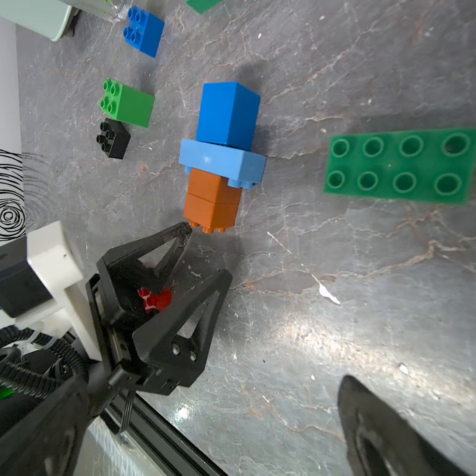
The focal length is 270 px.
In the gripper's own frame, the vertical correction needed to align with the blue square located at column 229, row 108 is 0.080m up.
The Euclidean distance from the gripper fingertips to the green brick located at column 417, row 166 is 0.134m.
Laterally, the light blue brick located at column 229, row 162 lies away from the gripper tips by 0.010m to the right.
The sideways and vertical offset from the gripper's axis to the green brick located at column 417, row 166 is 0.098m to the right and 0.059m up.
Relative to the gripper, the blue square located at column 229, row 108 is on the right.
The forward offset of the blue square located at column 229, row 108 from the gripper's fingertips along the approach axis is 0.141m.
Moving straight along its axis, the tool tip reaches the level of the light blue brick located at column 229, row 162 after 0.128m.
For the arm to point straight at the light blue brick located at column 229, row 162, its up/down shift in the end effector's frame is 0.048m up.
